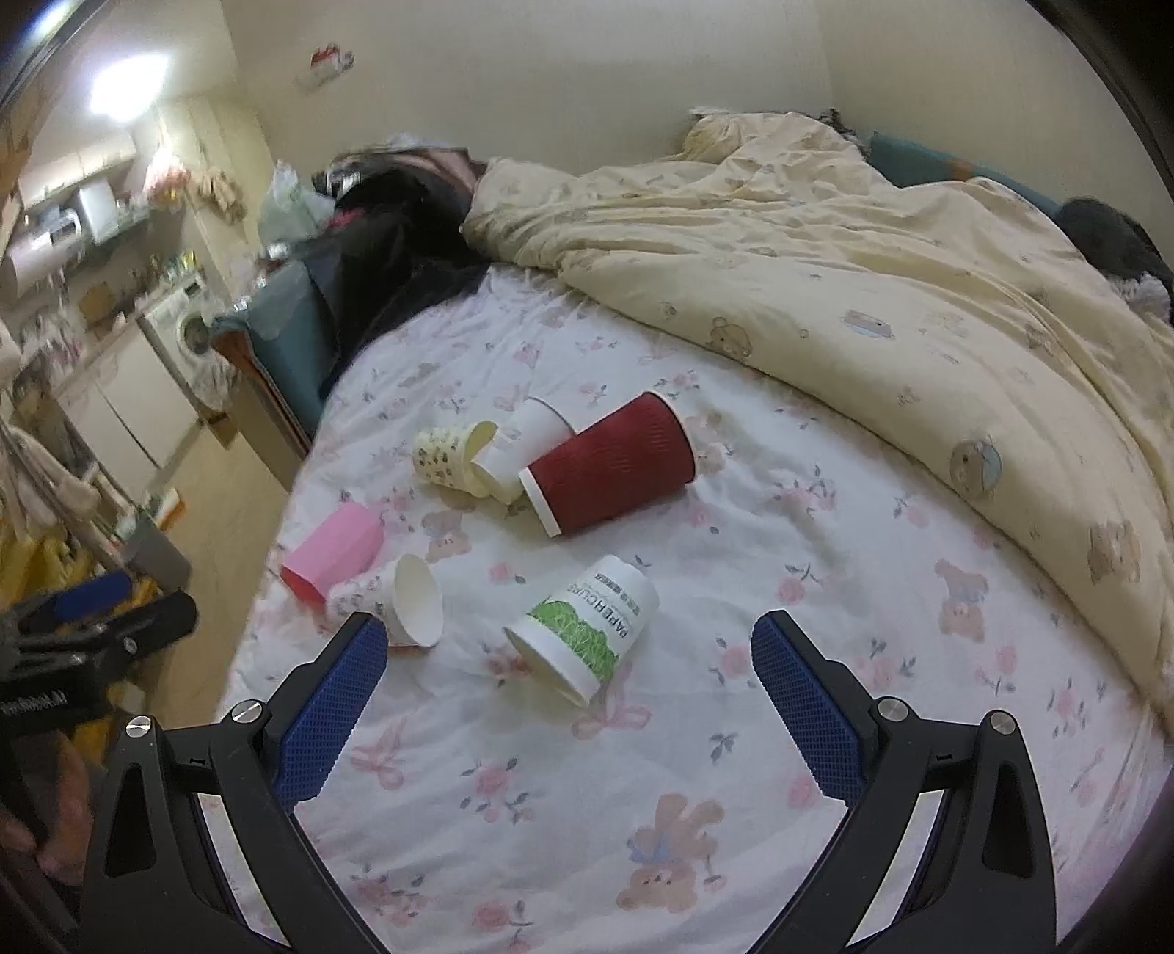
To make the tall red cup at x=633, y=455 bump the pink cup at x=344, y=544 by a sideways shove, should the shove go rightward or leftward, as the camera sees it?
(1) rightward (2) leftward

2

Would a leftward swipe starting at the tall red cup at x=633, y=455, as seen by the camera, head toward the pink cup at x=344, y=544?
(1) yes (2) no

1

